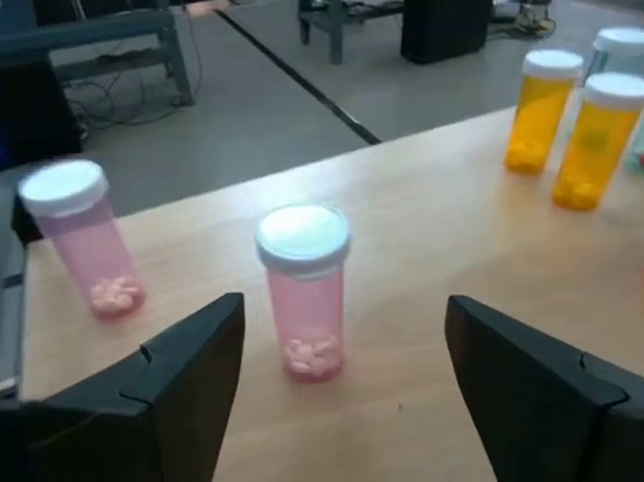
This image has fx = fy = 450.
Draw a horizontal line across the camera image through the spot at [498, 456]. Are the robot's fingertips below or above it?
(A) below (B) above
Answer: B
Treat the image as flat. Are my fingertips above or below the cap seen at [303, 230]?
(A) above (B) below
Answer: B
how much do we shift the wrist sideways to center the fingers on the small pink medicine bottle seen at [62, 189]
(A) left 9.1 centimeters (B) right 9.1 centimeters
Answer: A
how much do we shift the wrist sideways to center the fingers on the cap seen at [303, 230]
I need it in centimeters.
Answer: Left 1.3 centimeters.
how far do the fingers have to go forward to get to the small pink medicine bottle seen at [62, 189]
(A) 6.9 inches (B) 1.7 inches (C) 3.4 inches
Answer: B
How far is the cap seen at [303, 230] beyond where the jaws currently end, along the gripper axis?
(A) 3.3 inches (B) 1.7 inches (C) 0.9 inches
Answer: C
